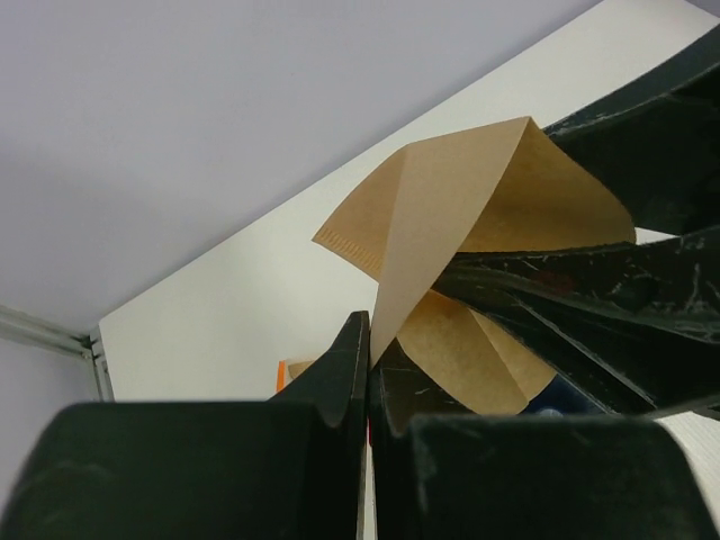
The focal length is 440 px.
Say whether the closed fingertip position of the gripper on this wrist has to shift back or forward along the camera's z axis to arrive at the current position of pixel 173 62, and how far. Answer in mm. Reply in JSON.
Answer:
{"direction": "forward", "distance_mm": 357}

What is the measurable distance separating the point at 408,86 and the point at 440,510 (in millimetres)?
742

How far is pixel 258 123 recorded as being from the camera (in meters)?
0.619

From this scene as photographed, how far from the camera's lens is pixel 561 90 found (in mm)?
691

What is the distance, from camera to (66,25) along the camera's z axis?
43.4 cm

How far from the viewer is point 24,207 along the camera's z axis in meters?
0.546

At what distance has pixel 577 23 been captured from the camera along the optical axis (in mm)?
742

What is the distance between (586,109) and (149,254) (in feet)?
2.306

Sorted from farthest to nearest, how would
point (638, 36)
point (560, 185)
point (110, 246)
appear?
point (638, 36)
point (110, 246)
point (560, 185)

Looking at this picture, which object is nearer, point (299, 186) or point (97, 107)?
point (97, 107)

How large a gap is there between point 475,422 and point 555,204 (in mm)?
102

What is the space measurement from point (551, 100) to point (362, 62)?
305 millimetres

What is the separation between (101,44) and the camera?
1.507ft

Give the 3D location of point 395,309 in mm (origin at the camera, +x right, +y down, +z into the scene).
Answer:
(8, 10, 112)

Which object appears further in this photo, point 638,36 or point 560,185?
point 638,36

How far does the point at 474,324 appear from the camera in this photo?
0.507 feet

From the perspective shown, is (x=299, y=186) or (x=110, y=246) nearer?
(x=110, y=246)

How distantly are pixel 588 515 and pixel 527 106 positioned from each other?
76.2cm

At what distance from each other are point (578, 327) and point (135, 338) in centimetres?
73.3

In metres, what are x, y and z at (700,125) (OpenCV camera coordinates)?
(0.081, -0.035, 0.106)

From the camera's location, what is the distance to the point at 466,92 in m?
0.741

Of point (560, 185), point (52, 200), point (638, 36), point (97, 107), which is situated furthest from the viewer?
point (638, 36)

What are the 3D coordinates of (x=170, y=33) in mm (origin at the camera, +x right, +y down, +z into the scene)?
(-217, -264, 483)

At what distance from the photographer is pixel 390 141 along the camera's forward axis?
740 mm

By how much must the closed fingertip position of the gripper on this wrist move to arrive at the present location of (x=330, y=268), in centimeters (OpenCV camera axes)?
(-5.5, -2.3, 51.5)

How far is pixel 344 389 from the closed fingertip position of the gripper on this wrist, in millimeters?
66

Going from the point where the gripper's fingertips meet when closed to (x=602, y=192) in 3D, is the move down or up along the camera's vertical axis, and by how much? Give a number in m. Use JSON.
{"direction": "up", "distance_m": 0.040}
